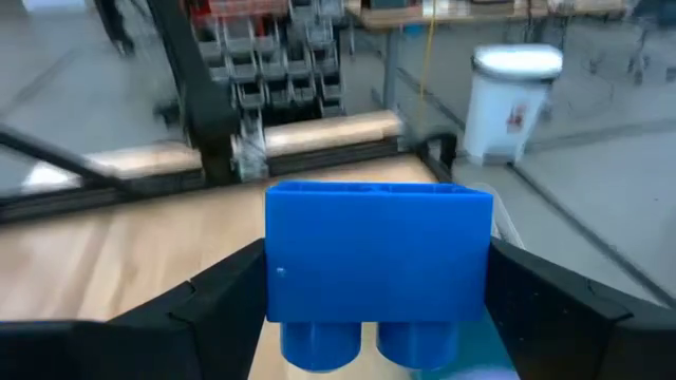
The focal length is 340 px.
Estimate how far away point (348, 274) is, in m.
0.092
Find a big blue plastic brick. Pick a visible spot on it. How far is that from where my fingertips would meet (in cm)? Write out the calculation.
Where the fingertips would meet: pixel (372, 249), depth ≈ 10.9 cm
Big blue plastic brick: pixel (376, 246), depth ≈ 9.1 cm
Ahead = object depth - fingertip depth = 9.1 - 10.9 = -1.8 cm
Right of the fingertips ≈ -0.1 cm
Down from the fingertips ≈ -0.4 cm
Distance = √(ahead² + right² + down²) = √((-1.8)² + (-0.1)² + (-0.4)²) = 1.8 cm
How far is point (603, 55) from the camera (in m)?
3.647
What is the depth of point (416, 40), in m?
4.248
